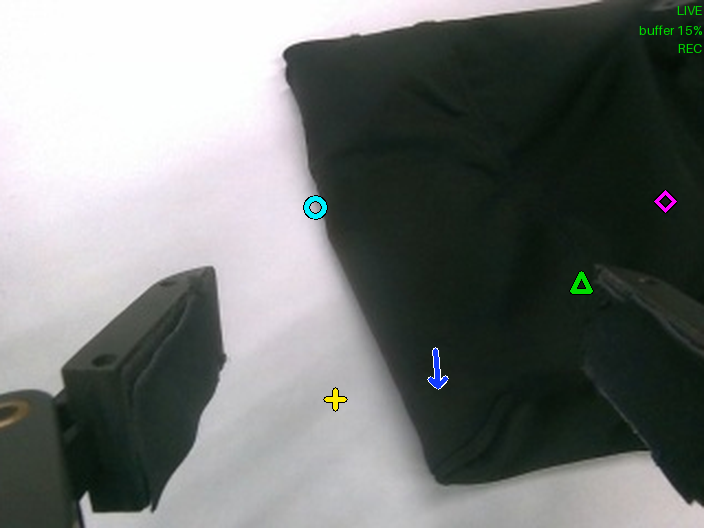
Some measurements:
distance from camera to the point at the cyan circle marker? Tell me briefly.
Estimated at 0.182 m.

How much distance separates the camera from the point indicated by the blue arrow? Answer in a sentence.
The camera is 0.142 m from the point indicated by the blue arrow.

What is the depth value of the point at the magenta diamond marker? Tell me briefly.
About 0.194 m.

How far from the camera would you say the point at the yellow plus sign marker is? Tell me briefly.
Roughly 0.147 m from the viewpoint.

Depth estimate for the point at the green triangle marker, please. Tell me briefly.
0.173 m, roughly.

